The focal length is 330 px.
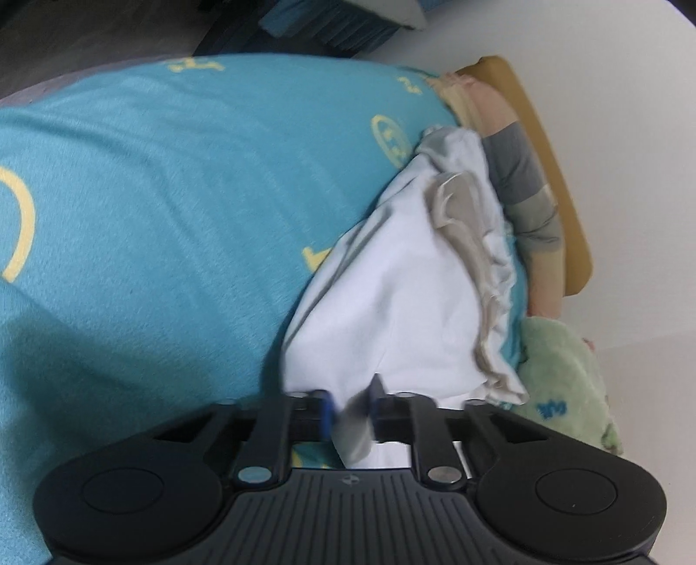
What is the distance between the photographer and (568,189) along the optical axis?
31.73 inches

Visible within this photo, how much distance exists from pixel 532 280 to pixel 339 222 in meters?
0.606

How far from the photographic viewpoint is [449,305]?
0.752 feet

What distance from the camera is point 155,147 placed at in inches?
5.00

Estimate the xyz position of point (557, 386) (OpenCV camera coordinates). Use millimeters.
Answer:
(316, 136, 407)

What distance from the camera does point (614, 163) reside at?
2.337ft

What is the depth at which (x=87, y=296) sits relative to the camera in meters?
0.095

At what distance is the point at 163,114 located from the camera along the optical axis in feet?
0.437

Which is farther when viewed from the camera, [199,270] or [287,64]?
[287,64]

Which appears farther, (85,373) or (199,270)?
(199,270)

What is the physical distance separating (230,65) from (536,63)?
103.4 centimetres

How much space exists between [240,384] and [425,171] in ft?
0.766

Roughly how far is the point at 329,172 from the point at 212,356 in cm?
15.0

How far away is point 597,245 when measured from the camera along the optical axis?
864 millimetres

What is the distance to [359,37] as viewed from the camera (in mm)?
705

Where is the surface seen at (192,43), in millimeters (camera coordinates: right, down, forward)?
(-410, -662, 578)

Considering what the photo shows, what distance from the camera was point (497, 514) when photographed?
0.044 metres

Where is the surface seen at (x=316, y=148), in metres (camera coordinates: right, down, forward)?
(-0.023, -0.105, 0.213)

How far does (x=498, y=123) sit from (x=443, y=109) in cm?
13.6

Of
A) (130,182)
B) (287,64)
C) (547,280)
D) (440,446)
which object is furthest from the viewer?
(547,280)

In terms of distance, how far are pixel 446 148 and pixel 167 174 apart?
0.277m

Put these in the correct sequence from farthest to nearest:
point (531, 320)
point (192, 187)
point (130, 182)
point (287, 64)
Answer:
1. point (531, 320)
2. point (287, 64)
3. point (192, 187)
4. point (130, 182)
